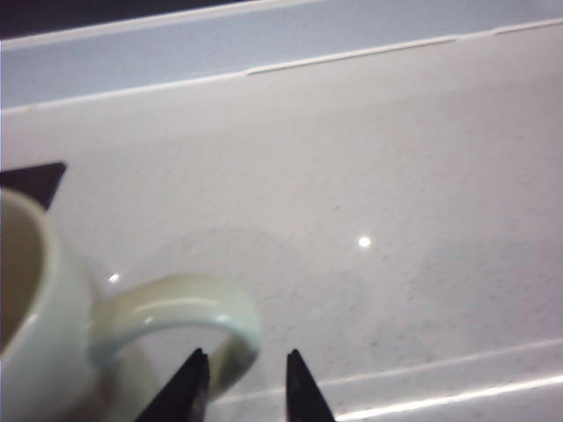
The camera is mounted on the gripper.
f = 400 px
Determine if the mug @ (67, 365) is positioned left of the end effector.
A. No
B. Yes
B. Yes
